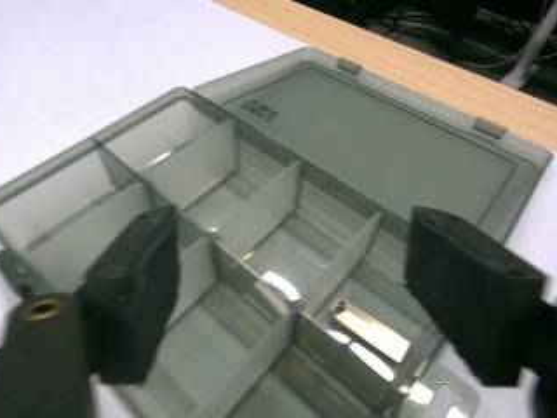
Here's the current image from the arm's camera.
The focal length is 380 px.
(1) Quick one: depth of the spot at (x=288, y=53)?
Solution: 30.9 cm
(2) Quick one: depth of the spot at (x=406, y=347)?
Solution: 17.8 cm
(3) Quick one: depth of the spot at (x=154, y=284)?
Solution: 7.5 cm
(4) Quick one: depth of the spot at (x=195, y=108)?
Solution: 23.1 cm
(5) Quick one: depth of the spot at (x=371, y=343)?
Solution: 17.7 cm
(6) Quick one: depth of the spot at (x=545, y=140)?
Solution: 30.8 cm
